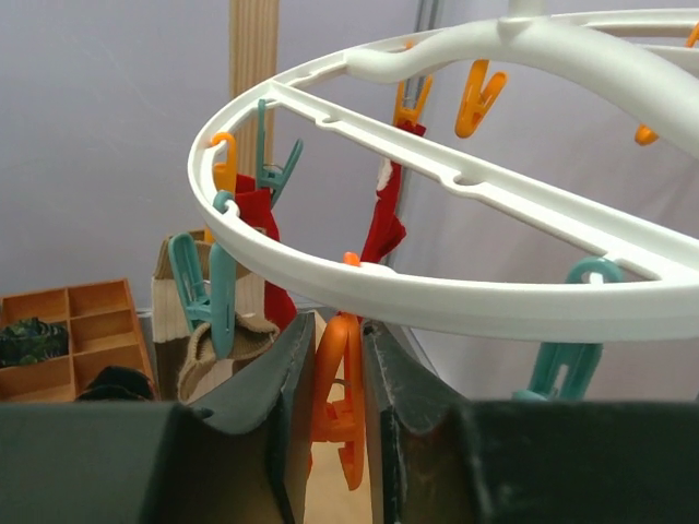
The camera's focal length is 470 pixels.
As far as I can tell, point (453,361) is 0.700 m from the camera.
As far as I can tell, point (284,357) is 0.105 m from the camera.
From the viewpoint of this photo, point (54,399) is 0.589 m away.
Subtracting the depth of point (565,233) from that of point (508,278) gives 0.447 m.
As far as I can tell, point (341,284) is 0.131 m from the camera.
